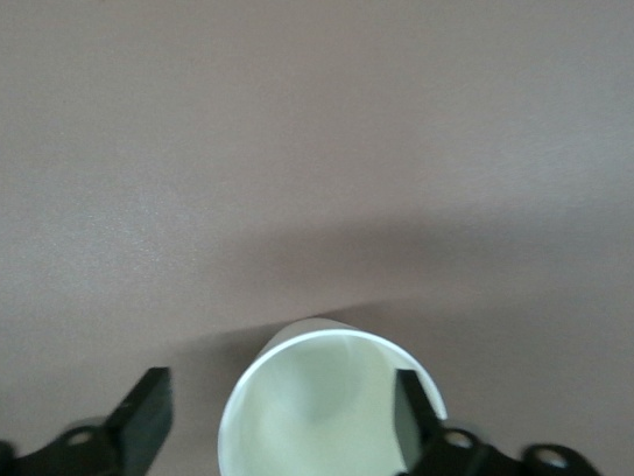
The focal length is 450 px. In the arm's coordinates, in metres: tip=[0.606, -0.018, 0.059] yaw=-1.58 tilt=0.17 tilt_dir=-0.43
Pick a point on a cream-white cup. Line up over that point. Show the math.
Cream-white cup: at (308, 436)
Spot straight below the gripper: (281, 361)
Offset right in the image ~ 0.012 m
Offset up in the image ~ -0.035 m
Image right, in the arm's axes = (cos(yaw), sin(yaw)) = (cos(-1.58), sin(-1.58)) = (-0.009, -1.000)
Image up, in the arm's axes = (-sin(yaw), cos(yaw)) = (1.000, -0.009)
Move = offset right * image right + offset up * image up = 0.012 * (-0.009, -1.000) + (-0.035) * (1.000, -0.009) = (-0.035, -0.012) m
New position = tip + move = (0.606, -0.018) + (-0.035, -0.012) = (0.571, -0.030) m
Distance to move = sqrt((-0.035)**2 + (-0.012)**2) = 0.037 m
Already lined up (within 0.02 m)? 0.037 >= 0.02, so no
